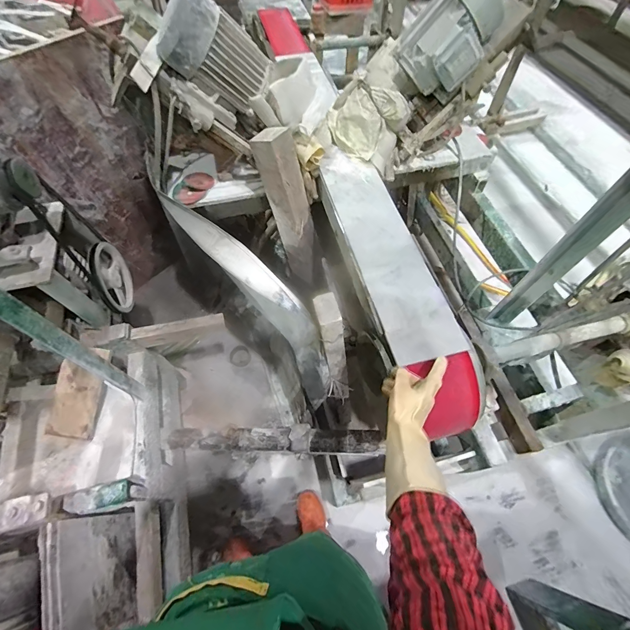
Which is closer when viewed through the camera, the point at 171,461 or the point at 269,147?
the point at 269,147

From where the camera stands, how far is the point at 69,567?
0.62 meters

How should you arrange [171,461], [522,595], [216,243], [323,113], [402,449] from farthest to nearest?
[171,461], [216,243], [323,113], [522,595], [402,449]

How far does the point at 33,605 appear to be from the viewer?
0.55m

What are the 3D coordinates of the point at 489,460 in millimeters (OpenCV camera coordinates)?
(433, 360, 793)

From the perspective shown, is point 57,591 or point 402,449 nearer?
point 402,449

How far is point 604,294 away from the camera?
0.88m

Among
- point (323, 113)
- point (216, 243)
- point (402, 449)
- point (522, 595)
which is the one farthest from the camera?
point (216, 243)

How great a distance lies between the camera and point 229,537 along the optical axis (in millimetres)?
1096

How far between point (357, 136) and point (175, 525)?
4.037ft

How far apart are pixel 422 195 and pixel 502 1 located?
0.95 meters

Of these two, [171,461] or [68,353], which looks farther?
[171,461]

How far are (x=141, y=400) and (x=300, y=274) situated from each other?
2.086 ft

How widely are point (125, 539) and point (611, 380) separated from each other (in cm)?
128.9

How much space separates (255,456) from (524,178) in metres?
2.23

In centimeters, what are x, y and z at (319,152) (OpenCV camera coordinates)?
(1.1, -42.1, 82.7)

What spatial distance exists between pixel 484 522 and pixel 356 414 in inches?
22.26

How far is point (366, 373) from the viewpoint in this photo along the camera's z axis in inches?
34.55

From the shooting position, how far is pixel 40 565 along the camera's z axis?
58.4 centimetres

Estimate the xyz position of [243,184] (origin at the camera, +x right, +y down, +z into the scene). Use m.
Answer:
(-0.211, -0.383, 0.940)

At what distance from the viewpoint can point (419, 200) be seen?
5.444 feet

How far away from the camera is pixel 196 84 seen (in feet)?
2.38

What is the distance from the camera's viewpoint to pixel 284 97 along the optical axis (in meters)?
0.77
